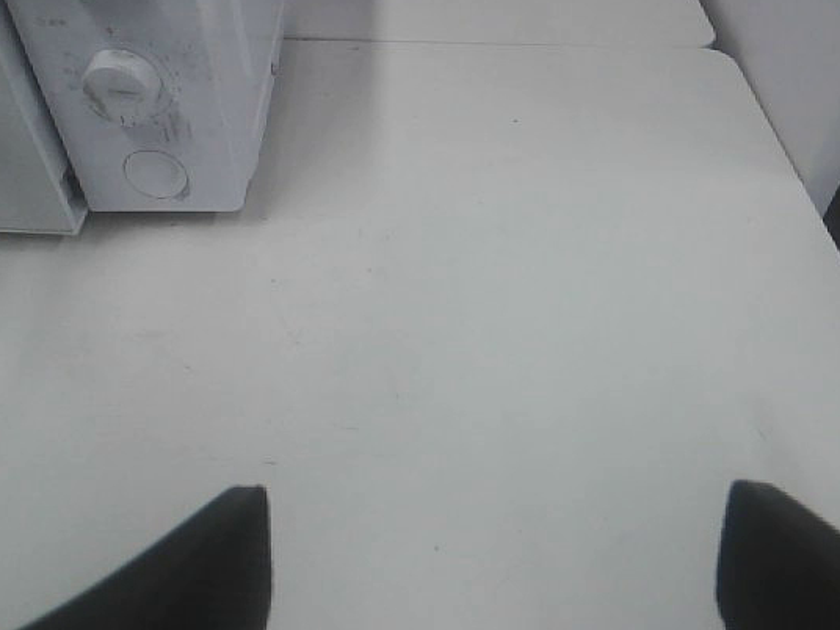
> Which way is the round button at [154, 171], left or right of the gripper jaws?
left
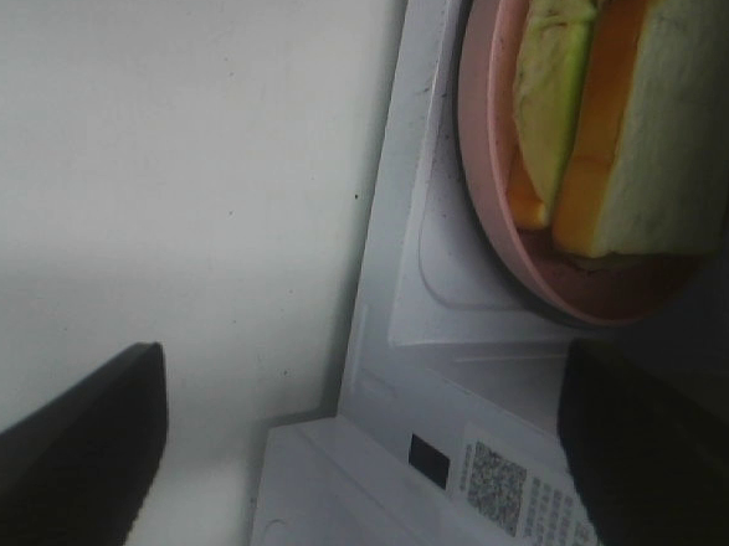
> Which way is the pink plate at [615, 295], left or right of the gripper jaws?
right
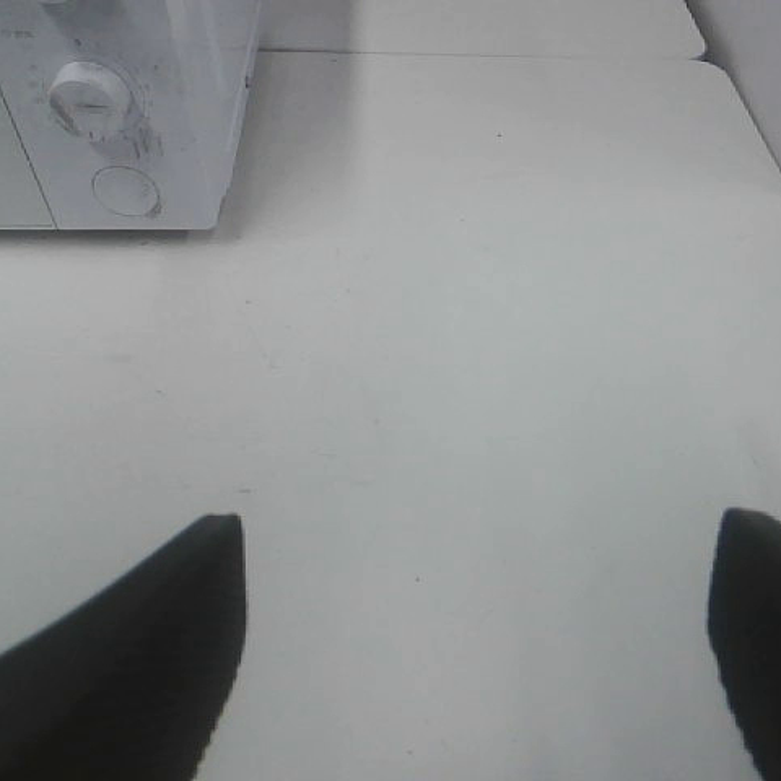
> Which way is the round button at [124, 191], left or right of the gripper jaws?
left
